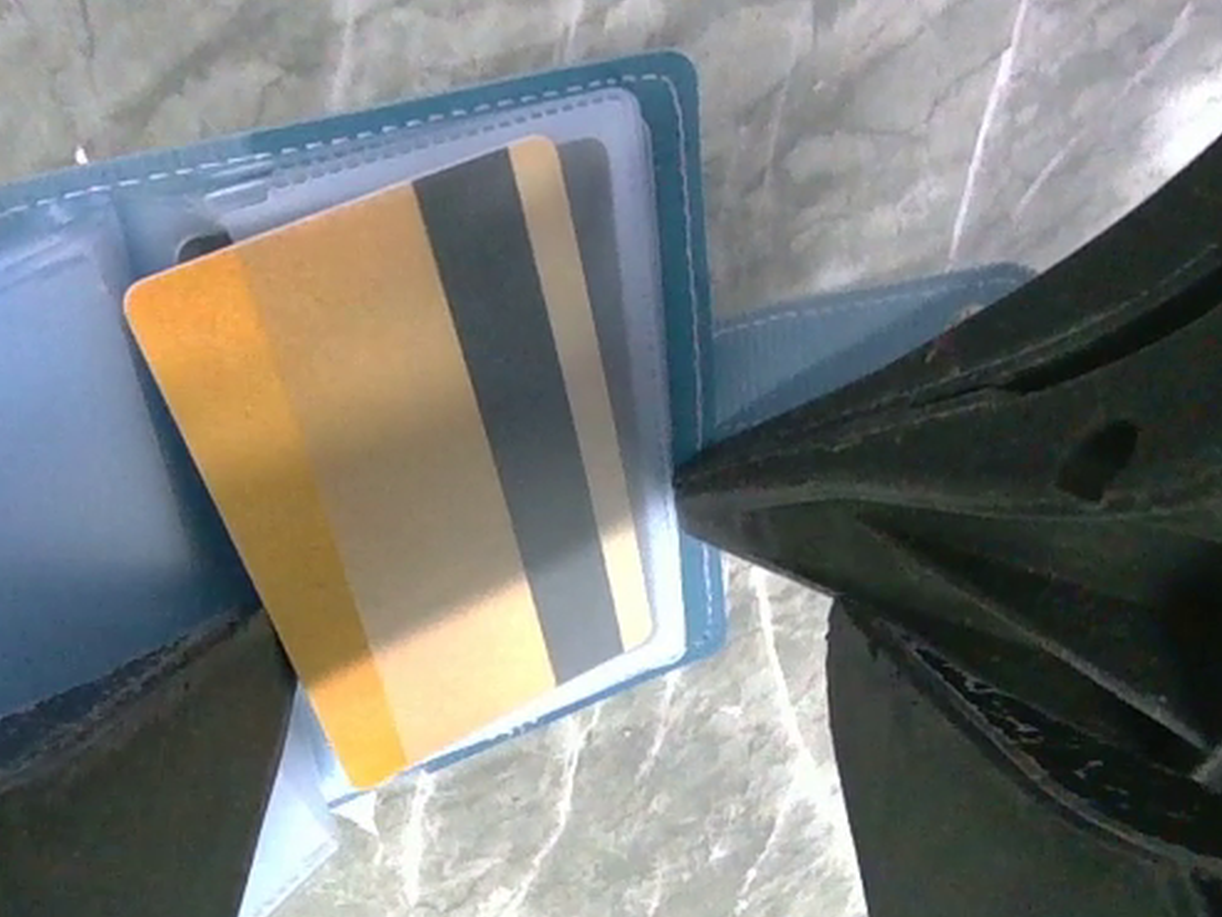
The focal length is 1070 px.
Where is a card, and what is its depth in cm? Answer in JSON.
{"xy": [373, 345], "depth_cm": 13.1}
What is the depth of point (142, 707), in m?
0.100
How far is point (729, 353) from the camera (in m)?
0.168
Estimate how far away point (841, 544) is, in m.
0.149
